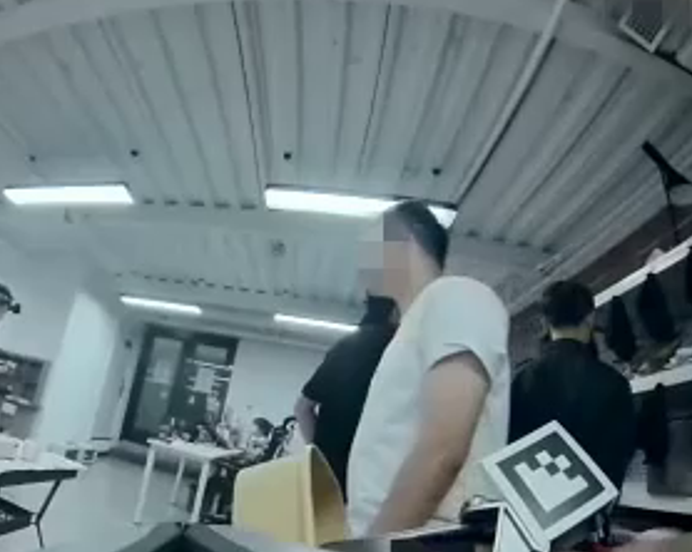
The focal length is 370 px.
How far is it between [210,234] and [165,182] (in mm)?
893

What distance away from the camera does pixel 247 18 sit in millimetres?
1772

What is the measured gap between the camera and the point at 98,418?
408.2cm

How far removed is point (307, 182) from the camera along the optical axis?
304.4cm

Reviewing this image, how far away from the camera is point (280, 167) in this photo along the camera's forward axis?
289.4 cm

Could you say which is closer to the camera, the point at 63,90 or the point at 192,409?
the point at 63,90

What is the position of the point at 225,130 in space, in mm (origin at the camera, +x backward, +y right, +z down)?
(-2509, -768, -1039)

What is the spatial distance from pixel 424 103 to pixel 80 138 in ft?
8.070

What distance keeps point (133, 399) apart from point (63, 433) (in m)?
1.093

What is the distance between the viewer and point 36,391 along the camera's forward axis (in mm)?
3289

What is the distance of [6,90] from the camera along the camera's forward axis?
6.041 feet

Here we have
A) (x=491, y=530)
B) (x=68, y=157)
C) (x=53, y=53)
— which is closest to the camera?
(x=491, y=530)

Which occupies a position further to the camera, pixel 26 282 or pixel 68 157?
pixel 26 282

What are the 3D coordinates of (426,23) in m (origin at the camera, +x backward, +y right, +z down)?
(-1.852, 0.476, -1.228)

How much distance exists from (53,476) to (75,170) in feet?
9.150

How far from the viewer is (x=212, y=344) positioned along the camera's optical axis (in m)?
4.931

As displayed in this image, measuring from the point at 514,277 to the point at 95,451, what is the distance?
5524 mm

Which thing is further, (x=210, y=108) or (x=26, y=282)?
(x=26, y=282)

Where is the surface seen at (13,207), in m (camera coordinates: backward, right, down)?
(-3.048, -3.501, -0.944)

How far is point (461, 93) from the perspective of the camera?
224.8 centimetres

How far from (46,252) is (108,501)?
3.461 meters

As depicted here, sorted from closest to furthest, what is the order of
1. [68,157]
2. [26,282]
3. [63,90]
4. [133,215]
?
[63,90] → [68,157] → [133,215] → [26,282]

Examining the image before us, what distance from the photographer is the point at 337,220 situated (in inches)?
136.62
